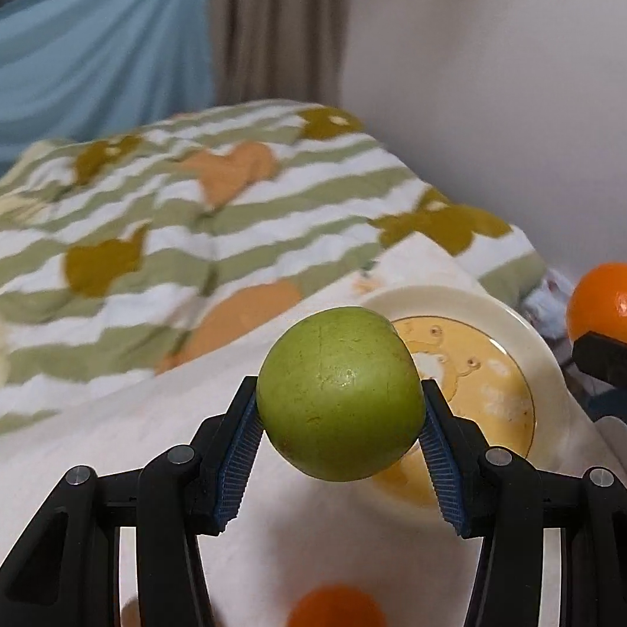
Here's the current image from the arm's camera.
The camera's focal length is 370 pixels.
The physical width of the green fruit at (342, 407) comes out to 4.3 cm.
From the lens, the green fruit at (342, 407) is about 8.2 cm away.
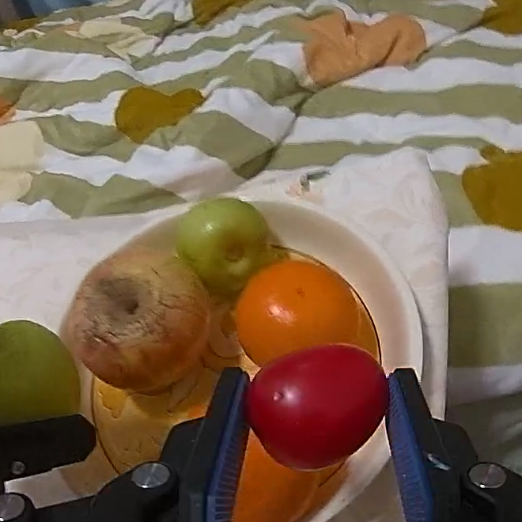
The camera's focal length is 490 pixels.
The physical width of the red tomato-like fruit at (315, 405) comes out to 3.4 cm.
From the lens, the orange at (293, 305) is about 21.6 cm away.
